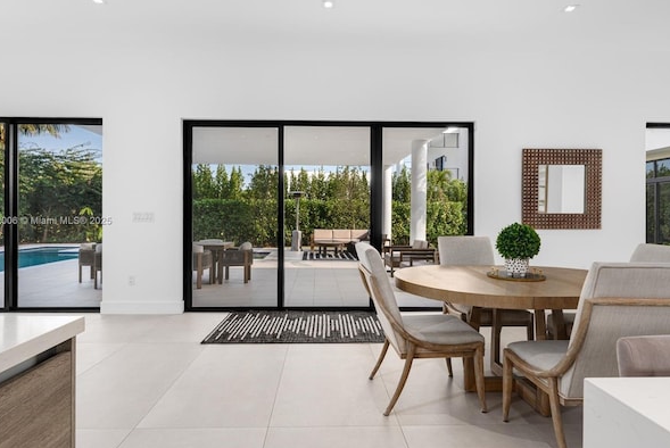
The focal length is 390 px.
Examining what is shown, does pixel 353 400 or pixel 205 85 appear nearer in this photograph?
pixel 353 400

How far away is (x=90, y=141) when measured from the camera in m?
4.52

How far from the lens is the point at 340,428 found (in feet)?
6.94

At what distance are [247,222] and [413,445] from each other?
127 inches

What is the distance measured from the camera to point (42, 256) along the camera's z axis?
448 cm

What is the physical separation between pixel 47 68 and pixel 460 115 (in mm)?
4678

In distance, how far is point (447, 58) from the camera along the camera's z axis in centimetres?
446

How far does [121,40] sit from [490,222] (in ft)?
14.9

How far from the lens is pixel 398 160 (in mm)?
4643

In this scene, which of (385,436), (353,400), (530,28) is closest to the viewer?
(385,436)

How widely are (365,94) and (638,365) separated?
3929 mm

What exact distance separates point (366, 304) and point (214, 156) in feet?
8.23

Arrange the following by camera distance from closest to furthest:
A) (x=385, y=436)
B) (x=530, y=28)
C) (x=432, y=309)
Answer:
(x=385, y=436)
(x=530, y=28)
(x=432, y=309)

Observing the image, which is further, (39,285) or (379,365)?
(39,285)

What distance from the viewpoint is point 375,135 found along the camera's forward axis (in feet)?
14.9

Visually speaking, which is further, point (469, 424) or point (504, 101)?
point (504, 101)

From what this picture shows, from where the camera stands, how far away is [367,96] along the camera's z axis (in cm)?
444

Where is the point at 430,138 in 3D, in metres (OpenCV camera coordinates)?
(1.12, -1.01, 4.61)

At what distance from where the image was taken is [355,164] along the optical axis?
4668 millimetres

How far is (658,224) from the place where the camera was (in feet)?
15.8

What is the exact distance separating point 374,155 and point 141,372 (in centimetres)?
317

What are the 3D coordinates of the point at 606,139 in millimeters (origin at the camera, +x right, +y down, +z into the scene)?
(3120, -974, 4517)

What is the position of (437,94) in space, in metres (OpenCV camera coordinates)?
(1.17, -1.48, 4.48)
